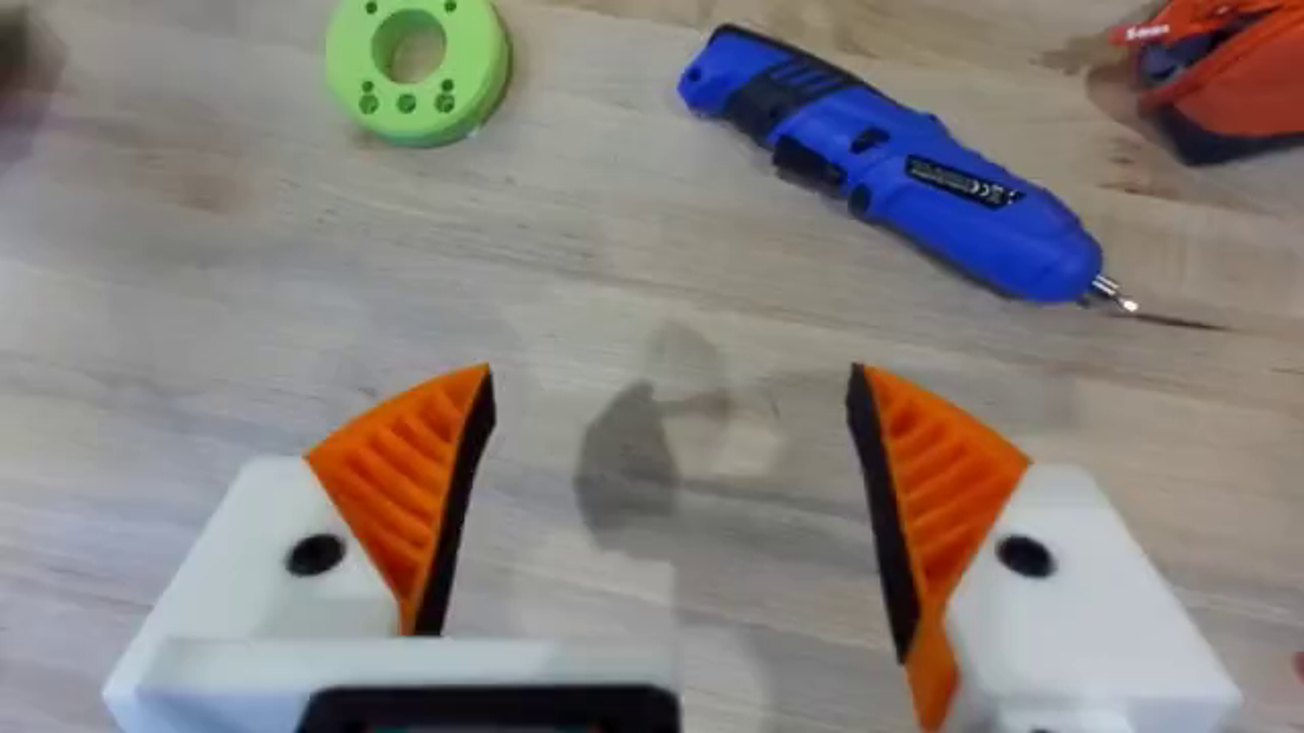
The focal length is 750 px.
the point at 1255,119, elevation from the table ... 0.04 meters
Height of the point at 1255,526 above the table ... 0.00 meters
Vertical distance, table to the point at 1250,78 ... 0.06 meters
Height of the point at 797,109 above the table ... 0.04 meters
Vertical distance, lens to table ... 0.37 meters
